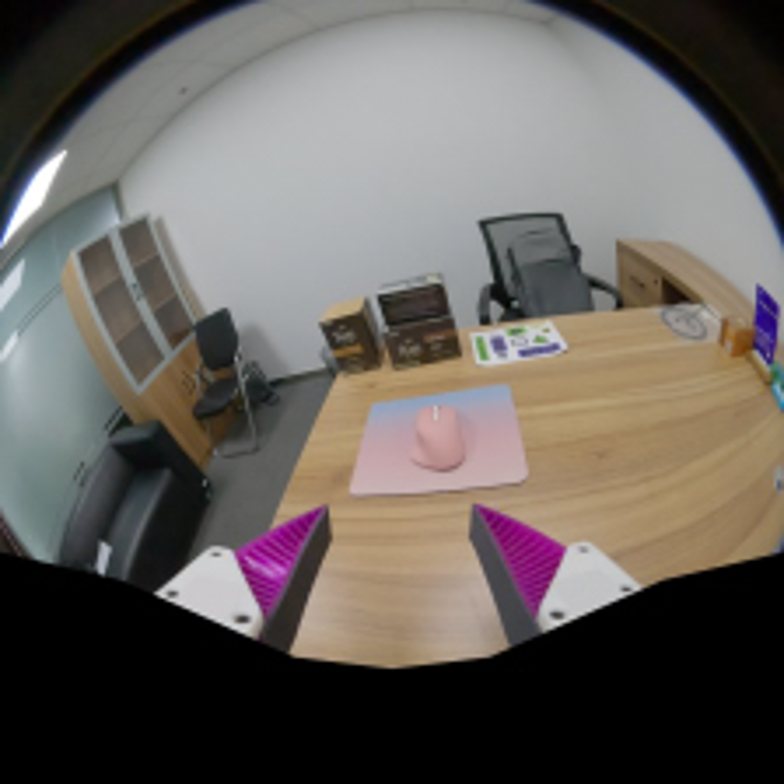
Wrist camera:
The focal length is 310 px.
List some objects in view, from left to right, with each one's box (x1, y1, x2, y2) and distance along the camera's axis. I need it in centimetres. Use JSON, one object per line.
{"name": "black chair", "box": [192, 308, 259, 458], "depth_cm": 180.6}
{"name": "dark brown box", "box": [318, 298, 382, 374], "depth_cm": 64.3}
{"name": "pink blue mouse pad", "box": [350, 385, 528, 497], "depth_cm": 46.0}
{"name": "dark brown box", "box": [378, 273, 452, 326], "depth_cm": 57.5}
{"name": "dark brown box", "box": [385, 315, 462, 371], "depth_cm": 62.1}
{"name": "pink computer mouse", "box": [413, 406, 466, 472], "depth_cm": 43.2}
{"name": "white printed paper sheet", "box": [469, 318, 567, 368], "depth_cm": 60.4}
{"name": "black chair", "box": [476, 214, 623, 326], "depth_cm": 107.6}

